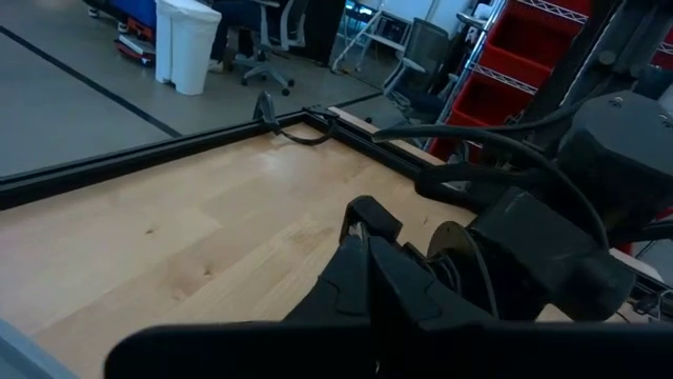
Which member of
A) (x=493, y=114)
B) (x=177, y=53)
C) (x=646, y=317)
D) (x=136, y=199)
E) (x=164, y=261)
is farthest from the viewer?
(x=177, y=53)

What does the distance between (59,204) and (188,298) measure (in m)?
0.16

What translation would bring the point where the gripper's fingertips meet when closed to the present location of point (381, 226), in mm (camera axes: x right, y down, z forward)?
(15, 2, 94)

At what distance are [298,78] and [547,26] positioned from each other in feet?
9.20

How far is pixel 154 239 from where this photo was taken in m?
0.31

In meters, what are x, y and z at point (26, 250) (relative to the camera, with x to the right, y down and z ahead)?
(-0.242, 0.045, 0.262)

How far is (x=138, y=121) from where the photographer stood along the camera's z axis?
2074 mm

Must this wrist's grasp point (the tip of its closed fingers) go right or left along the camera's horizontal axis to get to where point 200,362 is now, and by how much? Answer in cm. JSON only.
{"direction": "left", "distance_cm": 2.5}

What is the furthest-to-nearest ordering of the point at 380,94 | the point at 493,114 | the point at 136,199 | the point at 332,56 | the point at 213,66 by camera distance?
the point at 332,56 > the point at 380,94 > the point at 213,66 > the point at 493,114 > the point at 136,199

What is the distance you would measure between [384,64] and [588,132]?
5.46 metres

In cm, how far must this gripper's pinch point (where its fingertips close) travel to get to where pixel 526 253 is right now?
9.2

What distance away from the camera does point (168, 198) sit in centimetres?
36.5

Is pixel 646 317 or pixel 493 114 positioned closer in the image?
pixel 646 317

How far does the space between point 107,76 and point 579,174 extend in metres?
3.04

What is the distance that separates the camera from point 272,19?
111.95 inches

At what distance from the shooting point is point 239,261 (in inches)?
12.76

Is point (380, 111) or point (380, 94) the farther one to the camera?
point (380, 94)

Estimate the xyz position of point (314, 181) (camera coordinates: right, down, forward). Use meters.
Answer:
(-0.035, -0.016, 0.500)

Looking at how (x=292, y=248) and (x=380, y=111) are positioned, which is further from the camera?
(x=380, y=111)

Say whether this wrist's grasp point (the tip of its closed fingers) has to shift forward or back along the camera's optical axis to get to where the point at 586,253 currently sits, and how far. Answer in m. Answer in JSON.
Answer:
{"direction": "forward", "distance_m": 0.046}

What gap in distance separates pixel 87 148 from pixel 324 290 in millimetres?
2056

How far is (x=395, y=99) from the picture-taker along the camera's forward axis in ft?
10.35

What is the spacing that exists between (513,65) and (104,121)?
221.3 centimetres

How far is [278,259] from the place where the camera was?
0.34m

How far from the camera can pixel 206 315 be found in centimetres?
26.6

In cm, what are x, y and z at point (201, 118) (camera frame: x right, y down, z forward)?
(-97.0, -52.1, 239.6)

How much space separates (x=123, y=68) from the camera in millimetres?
2677
